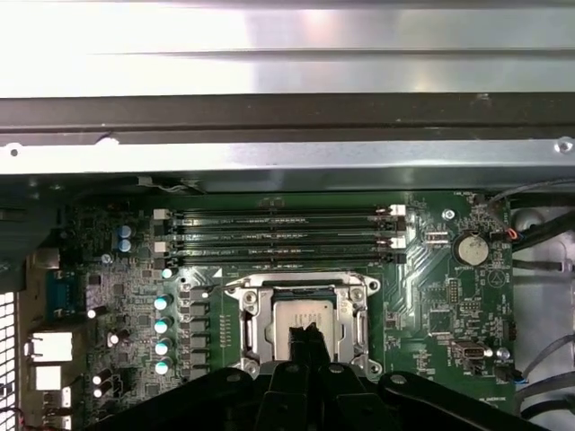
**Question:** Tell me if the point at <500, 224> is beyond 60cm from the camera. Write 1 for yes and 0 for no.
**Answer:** 0

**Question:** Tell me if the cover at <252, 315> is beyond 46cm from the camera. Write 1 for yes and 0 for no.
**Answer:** 0

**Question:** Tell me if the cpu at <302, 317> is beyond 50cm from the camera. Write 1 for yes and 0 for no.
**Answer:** 0

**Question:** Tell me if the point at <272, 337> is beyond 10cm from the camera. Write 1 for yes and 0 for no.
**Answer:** 1

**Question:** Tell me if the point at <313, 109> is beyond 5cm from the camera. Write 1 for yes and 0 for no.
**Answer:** 1

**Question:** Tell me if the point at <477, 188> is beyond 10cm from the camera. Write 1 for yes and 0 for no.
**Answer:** 1

